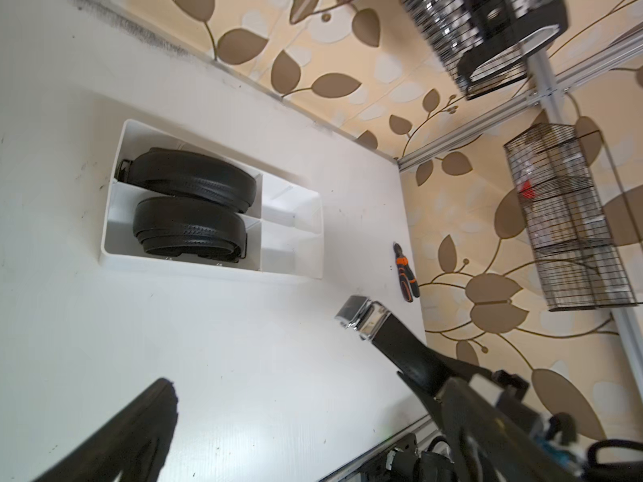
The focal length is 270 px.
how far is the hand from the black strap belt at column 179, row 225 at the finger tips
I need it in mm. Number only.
257
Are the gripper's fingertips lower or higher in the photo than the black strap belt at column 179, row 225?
lower
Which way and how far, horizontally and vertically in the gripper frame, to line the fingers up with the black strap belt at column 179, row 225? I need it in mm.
145 left, 33 down
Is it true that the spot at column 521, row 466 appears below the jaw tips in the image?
yes
